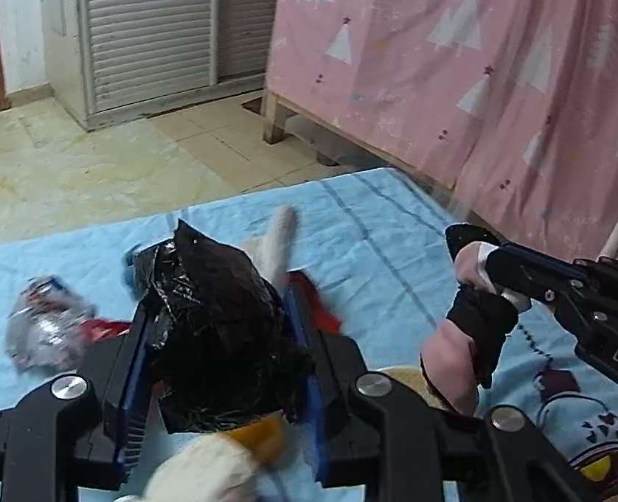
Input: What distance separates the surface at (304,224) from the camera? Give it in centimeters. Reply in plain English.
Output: The z-distance from the camera to the surface at (304,224) is 41.6 cm.
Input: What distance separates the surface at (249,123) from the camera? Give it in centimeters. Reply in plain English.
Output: The z-distance from the camera to the surface at (249,123) is 220.2 cm.
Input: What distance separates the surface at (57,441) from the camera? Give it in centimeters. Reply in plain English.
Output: The z-distance from the camera to the surface at (57,441) is 6.0 cm.
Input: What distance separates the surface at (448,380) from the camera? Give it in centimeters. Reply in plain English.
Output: The z-distance from the camera to the surface at (448,380) is 21.9 cm.
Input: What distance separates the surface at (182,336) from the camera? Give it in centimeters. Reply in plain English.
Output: The z-distance from the camera to the surface at (182,336) is 9.5 cm.
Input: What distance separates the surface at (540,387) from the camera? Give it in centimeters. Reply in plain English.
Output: The z-distance from the camera to the surface at (540,387) is 30.8 cm.
